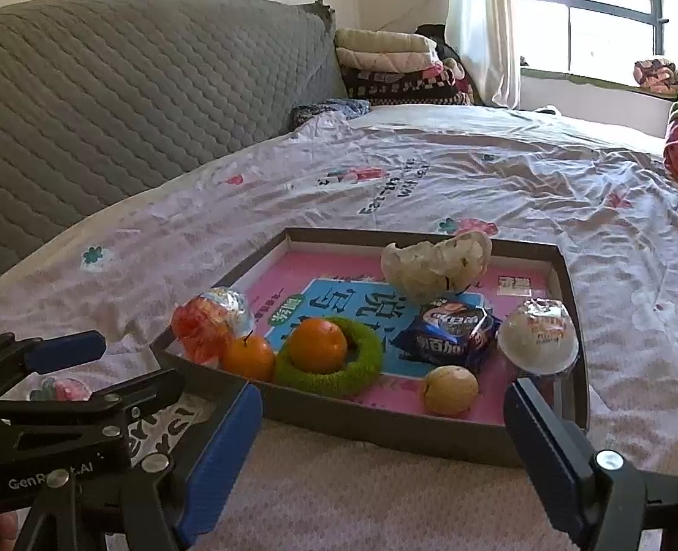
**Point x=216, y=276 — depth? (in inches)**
16.2

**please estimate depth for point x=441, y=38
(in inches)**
87.1

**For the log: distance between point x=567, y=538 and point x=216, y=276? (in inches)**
15.8

